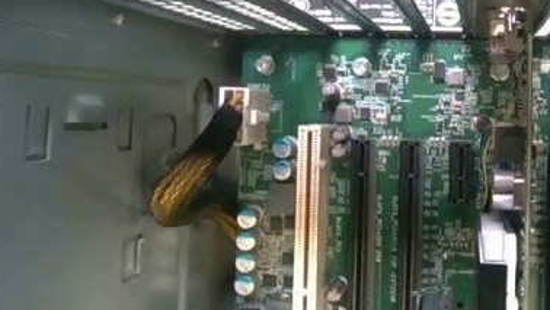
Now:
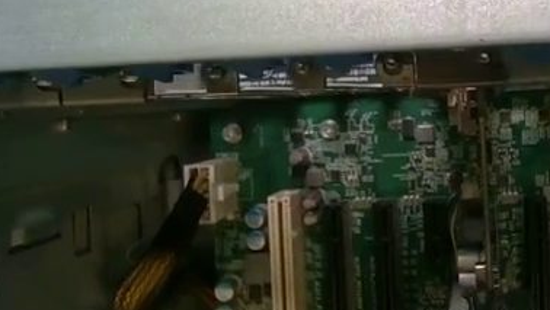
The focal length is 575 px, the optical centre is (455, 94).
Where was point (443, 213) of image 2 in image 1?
[468, 155]
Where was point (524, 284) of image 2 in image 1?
[544, 232]
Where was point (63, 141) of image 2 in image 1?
[117, 35]
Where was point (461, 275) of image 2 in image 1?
[497, 198]
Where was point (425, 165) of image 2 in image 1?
[453, 108]
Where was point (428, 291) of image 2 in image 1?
[448, 233]
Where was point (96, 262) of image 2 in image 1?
[135, 162]
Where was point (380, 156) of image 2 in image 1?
[410, 96]
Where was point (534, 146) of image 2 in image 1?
out of view
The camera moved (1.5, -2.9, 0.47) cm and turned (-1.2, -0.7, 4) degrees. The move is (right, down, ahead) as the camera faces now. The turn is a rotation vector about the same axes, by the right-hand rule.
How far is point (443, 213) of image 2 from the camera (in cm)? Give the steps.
Same point in image 1: (468, 155)
Lens distortion: small
Without the rotation = (468, 155) rotated by (1.2, 0.7, -4) degrees = (479, 142)
Parallax in y = 142 - 213 = -71 px
Pixels from centre = 142 - 94 = 48 px
Depth = (focal length × move down - pixels from centre × move ahead) / parallax = (575 × (-2.9) - 48 × 0.47) / (-71) = (-1667.5 - 22.56) / (-71) = -1690.06 / (-71) = 23.8 cm
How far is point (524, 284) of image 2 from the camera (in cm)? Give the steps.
Same point in image 1: (544, 232)
Lens distortion: small
Without the rotation = (544, 232) rotated by (1.2, 0.7, -4) degrees = (560, 213)
Parallax in y = 213 - 284 = -71 px
Pixels from centre = 213 - 94 = 119 px
Depth = (focal length × move down - pixels from centre × move ahead) / parallax = (575 × (-2.9) - 119 × 0.47) / (-71) = (-1667.5 - 55.93) / (-71) = -1723.43 / (-71) = 24.3 cm
